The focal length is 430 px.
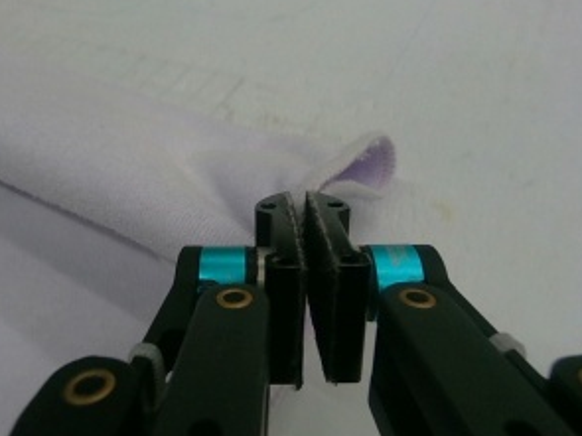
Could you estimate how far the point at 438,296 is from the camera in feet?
0.240

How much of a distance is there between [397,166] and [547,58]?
0.108 m

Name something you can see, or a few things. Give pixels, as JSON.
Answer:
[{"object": "towel", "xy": [34, 105]}]

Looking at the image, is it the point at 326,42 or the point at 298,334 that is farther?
the point at 326,42

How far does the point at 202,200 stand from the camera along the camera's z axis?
158 mm

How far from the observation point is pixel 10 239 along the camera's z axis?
7.36 inches

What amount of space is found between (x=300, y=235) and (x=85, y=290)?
11.0cm

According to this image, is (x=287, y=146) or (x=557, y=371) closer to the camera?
(x=557, y=371)

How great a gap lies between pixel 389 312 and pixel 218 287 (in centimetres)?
2.9

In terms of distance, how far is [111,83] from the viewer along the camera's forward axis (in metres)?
0.249

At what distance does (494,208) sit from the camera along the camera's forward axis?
17.5 cm

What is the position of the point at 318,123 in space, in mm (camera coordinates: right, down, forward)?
(13, -47, 214)

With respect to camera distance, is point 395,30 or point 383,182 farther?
point 395,30

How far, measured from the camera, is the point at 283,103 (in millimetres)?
226

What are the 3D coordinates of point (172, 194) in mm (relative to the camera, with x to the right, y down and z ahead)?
(-44, -9, 155)

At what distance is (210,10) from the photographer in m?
0.298

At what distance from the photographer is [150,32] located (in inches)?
11.35

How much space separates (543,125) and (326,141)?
0.096 m
